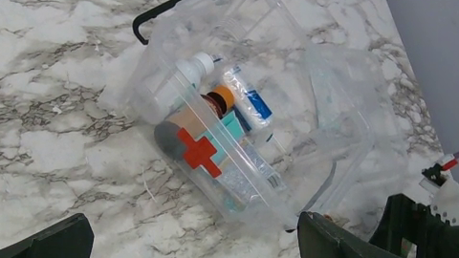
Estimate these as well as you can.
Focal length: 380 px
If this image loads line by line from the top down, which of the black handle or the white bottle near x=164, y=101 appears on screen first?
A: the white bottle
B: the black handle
B
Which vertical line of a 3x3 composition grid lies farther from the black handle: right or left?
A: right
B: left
A
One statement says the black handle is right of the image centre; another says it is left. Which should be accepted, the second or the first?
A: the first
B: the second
B
